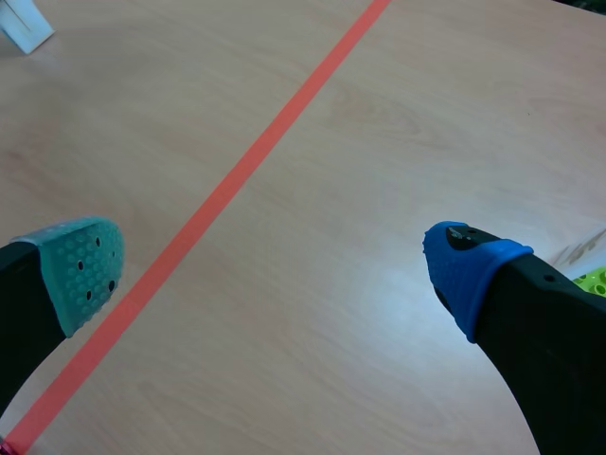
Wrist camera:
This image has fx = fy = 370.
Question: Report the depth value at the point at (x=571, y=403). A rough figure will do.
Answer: The depth of the point at (x=571, y=403) is 66 millimeters.

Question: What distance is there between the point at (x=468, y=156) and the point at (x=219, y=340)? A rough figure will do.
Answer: The Euclidean distance from the point at (x=468, y=156) to the point at (x=219, y=340) measures 293 millimeters.

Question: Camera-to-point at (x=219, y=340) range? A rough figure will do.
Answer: The camera's distance to the point at (x=219, y=340) comes out to 301 millimeters.

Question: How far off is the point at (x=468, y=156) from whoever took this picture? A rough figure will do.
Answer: Looking through the camera, the point at (x=468, y=156) is about 371 millimeters away.

